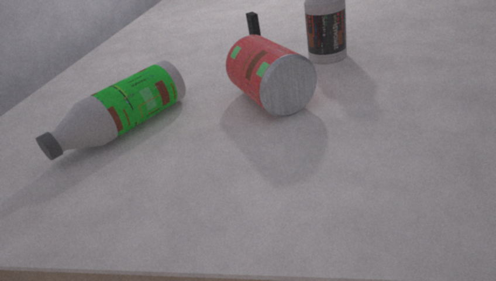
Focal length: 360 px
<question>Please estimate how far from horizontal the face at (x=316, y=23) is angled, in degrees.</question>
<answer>90 deg</answer>
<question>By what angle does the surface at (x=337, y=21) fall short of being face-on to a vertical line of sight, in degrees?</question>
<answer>90 deg</answer>
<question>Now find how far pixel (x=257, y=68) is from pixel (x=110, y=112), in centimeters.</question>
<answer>17.9 cm</answer>
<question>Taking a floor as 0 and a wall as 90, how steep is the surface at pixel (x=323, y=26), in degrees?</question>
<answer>90 deg</answer>
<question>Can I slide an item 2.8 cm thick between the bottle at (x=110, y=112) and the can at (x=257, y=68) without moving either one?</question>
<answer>Yes</answer>
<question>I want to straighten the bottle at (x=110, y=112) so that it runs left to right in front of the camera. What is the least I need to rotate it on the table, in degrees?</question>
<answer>49 deg</answer>
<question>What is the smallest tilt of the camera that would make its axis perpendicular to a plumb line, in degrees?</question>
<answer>33 deg</answer>
